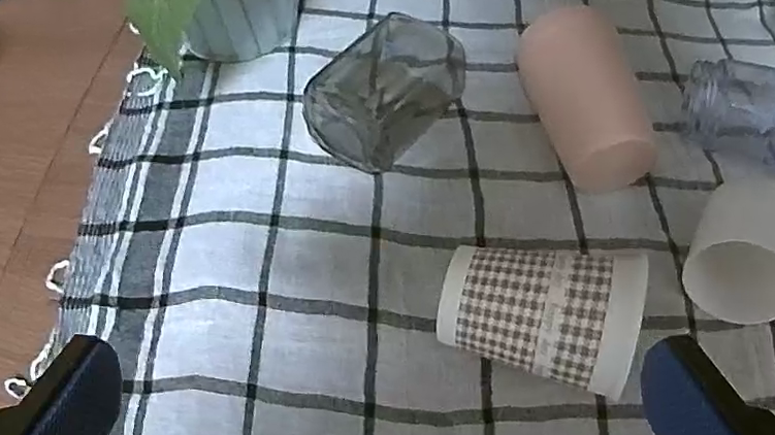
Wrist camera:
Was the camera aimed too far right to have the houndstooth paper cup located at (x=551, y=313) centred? no
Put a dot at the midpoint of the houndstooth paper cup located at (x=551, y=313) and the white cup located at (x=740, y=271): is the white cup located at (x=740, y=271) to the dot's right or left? right
